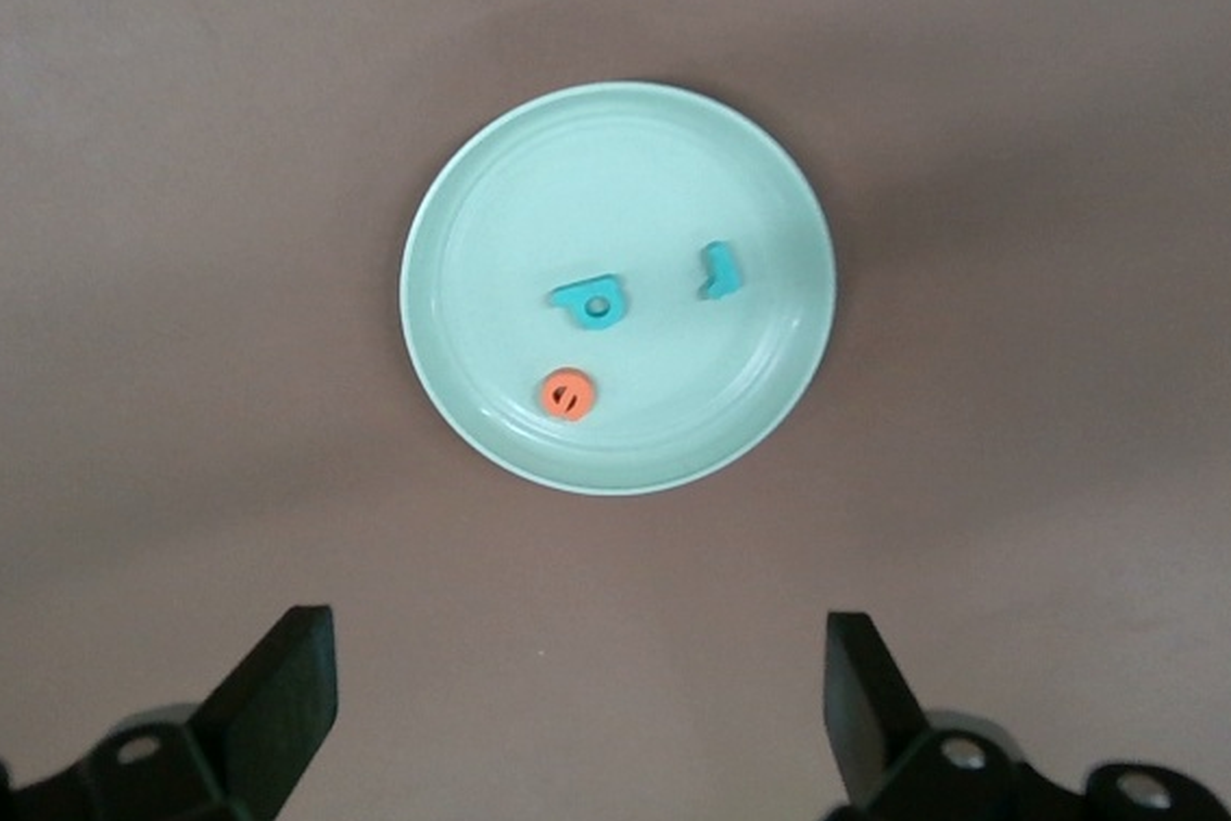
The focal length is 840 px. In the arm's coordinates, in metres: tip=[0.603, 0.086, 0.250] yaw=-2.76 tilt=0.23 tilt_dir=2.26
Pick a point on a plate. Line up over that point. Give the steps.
Plate: at (463, 170)
Where the gripper would land: (576, 280)
Gap right in the picture ≈ -0.047 m
Gap up in the picture ≈ 0.055 m
Picture right, in the arm's axes = (cos(yaw), sin(yaw)) = (cos(-2.76), sin(-2.76)) = (-0.928, -0.372)
Picture up, in the arm's axes = (-sin(yaw), cos(yaw)) = (0.372, -0.928)
Move = gap right × picture right + gap up × picture up = -0.047 × (-0.928, -0.372) + 0.055 × (0.372, -0.928) = (0.064, -0.034) m
Goal = tip + move = (0.603, 0.086) + (0.064, -0.034) = (0.667, 0.052) m
Distance to move = √(0.064² + (-0.034)²) = 0.072 m
Lined up to begin with (within 0.02 m)? 0.072 ≥ 0.02, so no
